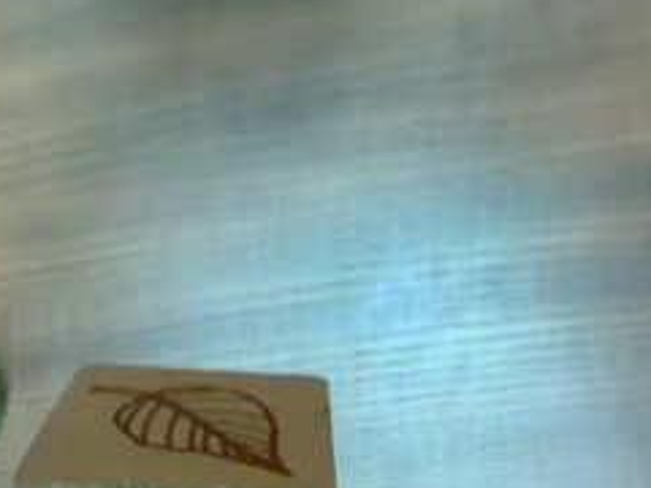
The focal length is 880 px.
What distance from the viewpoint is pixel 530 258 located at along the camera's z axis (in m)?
0.21

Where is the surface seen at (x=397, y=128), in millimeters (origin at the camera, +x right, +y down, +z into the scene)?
(14, -24, 189)

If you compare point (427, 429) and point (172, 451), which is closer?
point (172, 451)

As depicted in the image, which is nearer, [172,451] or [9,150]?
[172,451]

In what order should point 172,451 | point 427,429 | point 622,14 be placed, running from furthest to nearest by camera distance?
point 427,429, point 622,14, point 172,451

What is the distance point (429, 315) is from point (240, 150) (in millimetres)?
61

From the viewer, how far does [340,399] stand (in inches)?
8.89

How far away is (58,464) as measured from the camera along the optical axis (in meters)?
0.08

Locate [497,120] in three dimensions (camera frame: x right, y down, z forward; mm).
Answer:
(34, -25, 189)

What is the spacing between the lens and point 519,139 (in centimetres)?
19.2

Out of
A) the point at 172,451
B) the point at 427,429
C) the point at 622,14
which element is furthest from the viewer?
the point at 427,429

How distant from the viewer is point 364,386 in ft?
0.73

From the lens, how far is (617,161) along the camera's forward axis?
0.20m

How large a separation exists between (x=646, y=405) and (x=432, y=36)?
0.11 m

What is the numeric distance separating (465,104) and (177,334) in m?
0.09

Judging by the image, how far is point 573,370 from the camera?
22.3cm

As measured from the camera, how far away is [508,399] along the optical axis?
227 millimetres

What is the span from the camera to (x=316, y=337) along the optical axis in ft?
0.71

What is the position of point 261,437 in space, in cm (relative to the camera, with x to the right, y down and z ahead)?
(-0.7, 1.9, 8.6)

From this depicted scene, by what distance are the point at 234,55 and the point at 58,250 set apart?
0.06m

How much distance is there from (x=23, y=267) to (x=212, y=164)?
0.178 ft
